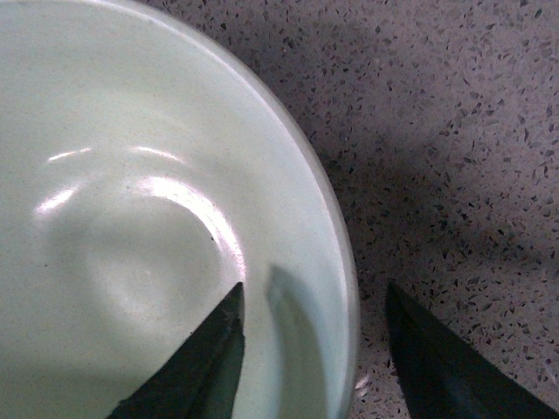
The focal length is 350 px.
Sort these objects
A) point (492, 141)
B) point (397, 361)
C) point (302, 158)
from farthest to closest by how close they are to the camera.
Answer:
1. point (492, 141)
2. point (397, 361)
3. point (302, 158)

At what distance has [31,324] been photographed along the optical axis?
11.8 cm

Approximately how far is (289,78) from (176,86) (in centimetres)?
4.9

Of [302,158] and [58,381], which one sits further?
[58,381]

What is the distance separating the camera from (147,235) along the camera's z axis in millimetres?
124

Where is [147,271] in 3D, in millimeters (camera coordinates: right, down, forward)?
(-48, 21, 124)

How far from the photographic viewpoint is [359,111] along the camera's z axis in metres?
0.120

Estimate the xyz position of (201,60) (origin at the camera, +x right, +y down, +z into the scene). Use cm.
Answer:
(-1.6, -3.2, 7.1)

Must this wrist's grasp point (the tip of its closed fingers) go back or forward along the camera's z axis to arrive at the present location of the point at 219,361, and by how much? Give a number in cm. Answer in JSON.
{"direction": "back", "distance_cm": 2.9}

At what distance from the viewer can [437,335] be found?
0.251 ft

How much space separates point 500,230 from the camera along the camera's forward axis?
0.371ft

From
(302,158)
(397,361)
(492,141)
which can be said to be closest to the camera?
(302,158)

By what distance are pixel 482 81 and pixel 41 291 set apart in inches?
6.58

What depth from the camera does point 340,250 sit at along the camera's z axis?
64 millimetres

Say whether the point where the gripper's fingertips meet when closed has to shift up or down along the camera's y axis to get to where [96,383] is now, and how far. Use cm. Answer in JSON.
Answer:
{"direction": "down", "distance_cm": 3.6}

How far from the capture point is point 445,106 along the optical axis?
117mm

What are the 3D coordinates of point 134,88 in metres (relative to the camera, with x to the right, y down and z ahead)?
(-0.040, -0.035, 0.096)

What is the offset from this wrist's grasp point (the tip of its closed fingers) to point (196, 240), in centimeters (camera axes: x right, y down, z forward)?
(-3.7, -1.3, 2.2)

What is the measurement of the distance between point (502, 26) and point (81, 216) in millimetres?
159

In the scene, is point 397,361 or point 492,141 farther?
point 492,141

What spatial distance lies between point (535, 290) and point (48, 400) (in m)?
0.163

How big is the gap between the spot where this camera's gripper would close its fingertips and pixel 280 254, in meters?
0.013

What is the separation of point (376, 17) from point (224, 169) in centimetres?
7.5

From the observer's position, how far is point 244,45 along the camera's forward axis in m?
0.126

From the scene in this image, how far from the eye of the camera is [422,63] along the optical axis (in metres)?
0.118

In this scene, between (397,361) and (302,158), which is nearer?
(302,158)

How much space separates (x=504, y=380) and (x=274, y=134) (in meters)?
0.064
